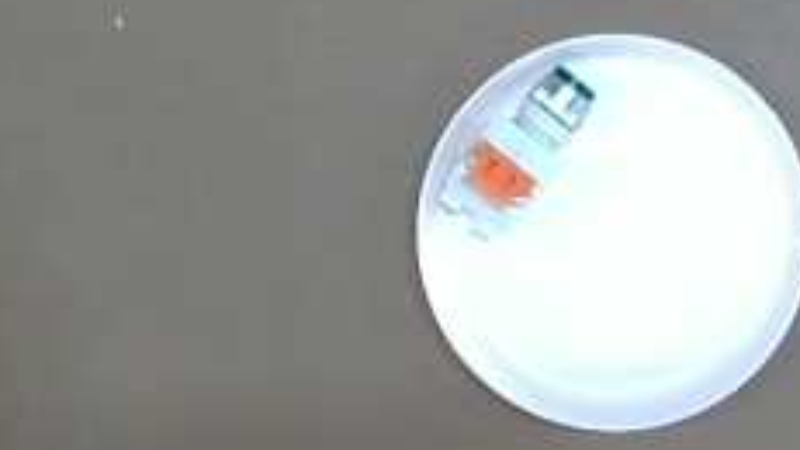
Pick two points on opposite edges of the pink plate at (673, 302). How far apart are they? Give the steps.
Actual size ≈ 18.5 cm
Opposite edges: (612, 36), (612, 430)
Size in pixels = 430 - 36 = 394 px
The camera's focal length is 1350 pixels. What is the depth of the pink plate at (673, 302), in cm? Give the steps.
Depth = focal length · actual size / size in pixels = 1350 · 18.5 / 394 = 63.4 cm
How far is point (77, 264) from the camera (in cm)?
65.1
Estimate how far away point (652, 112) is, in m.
0.631
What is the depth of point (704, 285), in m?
0.638
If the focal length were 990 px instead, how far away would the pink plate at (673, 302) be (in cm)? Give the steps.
Depth = focal length · actual size / size in pixels = 990 · 18.5 / 394 = 46.5 cm
